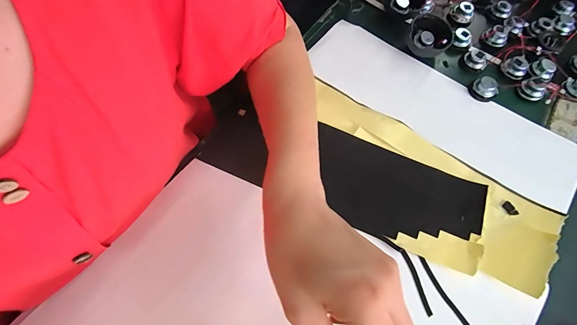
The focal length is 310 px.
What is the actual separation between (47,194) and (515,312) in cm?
39.8

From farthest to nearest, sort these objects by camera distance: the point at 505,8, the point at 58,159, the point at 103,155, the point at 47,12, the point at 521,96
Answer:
the point at 505,8 → the point at 521,96 → the point at 103,155 → the point at 58,159 → the point at 47,12

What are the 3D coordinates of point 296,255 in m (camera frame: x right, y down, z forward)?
(0.005, 0.059, 0.196)

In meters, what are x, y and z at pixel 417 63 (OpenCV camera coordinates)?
(0.187, -0.142, 0.447)

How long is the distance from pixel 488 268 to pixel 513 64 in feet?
0.965

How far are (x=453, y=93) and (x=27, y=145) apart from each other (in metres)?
0.465

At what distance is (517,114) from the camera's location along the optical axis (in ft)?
1.350

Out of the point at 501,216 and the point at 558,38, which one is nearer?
the point at 501,216

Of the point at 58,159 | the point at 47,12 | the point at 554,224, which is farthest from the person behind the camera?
the point at 554,224

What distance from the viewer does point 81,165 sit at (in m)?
0.209

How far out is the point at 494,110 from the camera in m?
0.417

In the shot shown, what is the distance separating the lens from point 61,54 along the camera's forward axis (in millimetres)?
179

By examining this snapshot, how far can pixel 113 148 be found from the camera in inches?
8.65

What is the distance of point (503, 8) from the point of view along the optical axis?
48.1 cm

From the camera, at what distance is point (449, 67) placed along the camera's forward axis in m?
0.446

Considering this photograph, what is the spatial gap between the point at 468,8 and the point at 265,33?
35.9 centimetres

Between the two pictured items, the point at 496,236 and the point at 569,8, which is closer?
the point at 496,236

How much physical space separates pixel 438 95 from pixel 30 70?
44.7cm

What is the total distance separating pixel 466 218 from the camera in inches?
13.25

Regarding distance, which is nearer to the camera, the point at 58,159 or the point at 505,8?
the point at 58,159

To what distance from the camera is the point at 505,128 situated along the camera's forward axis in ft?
1.362

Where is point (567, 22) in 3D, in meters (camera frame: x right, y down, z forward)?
(0.431, -0.215, 0.475)

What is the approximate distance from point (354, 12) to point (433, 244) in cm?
36.8
